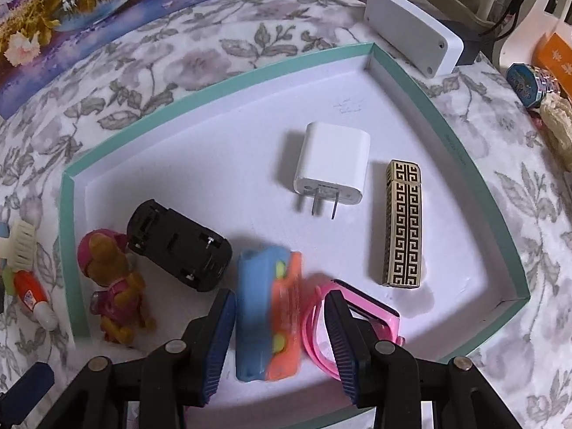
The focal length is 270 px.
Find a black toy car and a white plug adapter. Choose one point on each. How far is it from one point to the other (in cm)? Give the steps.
Black toy car: at (183, 247), depth ≈ 14.7 cm
White plug adapter: at (331, 170), depth ≈ 15.0 cm
Offset in the image plane ≈ 9.5 cm
Depth offset = 15.0 - 14.7 = 0.3 cm
Total distance = sqrt(offset in the image plane^2 + depth offset^2) = sqrt(9.5^2 + 0.3^2) = 9.5 cm
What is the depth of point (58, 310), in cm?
17.4
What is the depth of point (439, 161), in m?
0.170
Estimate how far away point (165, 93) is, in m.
0.223
